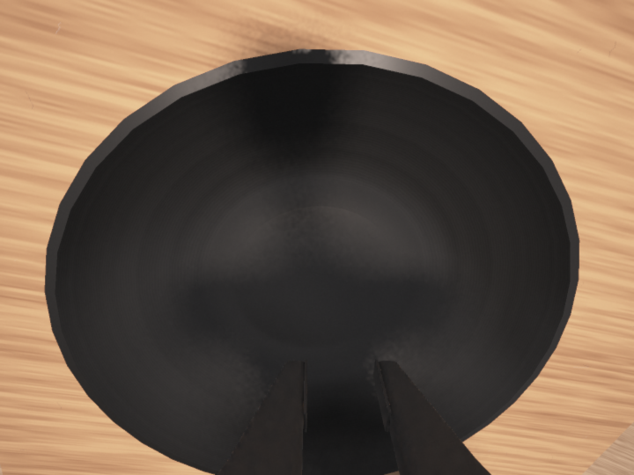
does the bowl seen at (310, 255) sit closer to the lens than the point at (120, 451) does
A: No B: Yes
Answer: B: Yes
Is the point at (34, 460) further back in the scene than the point at (224, 222)?
A: No B: Yes
Answer: B: Yes
Can you tell me which is farther away, the point at (219, 458) or the point at (589, 87)?
A: the point at (219, 458) B: the point at (589, 87)
Answer: A: the point at (219, 458)
Give me the depth of the point at (210, 312).
A: 0.150 m B: 0.291 m C: 0.040 m D: 0.078 m
Answer: A: 0.150 m
What's the depth to the point at (7, 85)?
A: 0.166 m B: 0.111 m
Answer: B: 0.111 m
